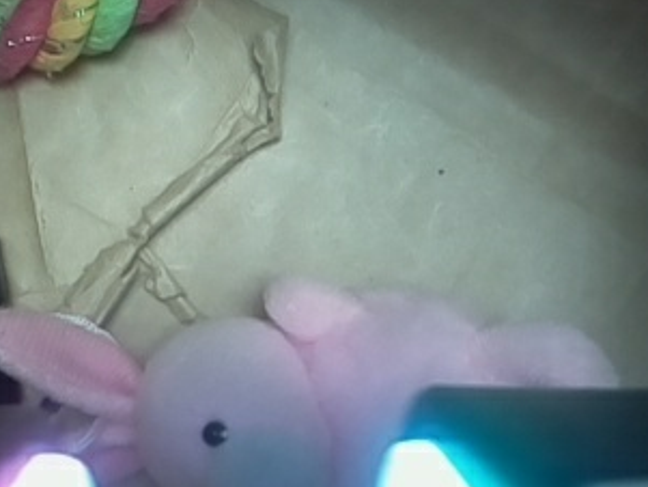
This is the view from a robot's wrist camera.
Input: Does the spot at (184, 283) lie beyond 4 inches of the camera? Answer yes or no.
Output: yes
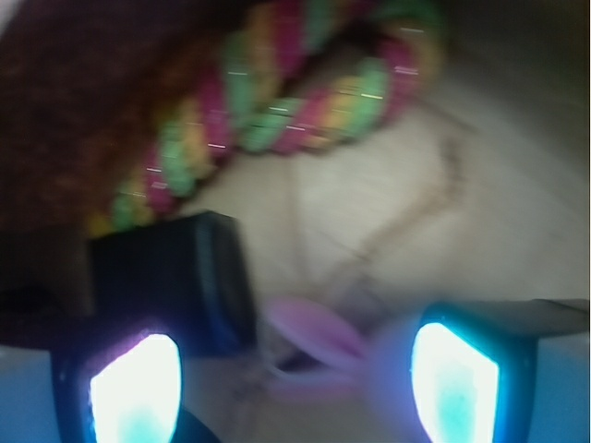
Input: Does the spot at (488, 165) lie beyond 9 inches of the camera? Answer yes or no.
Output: no
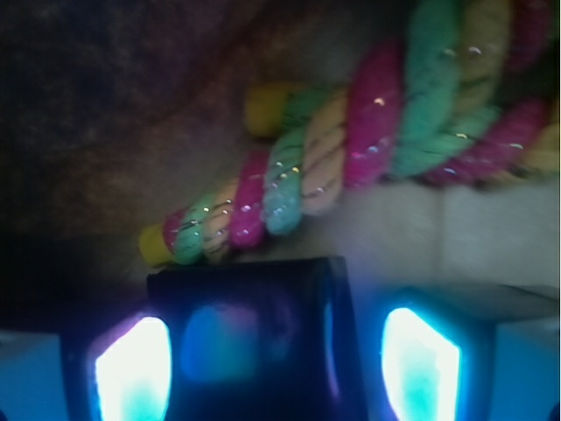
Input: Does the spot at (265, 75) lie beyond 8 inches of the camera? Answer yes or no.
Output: no
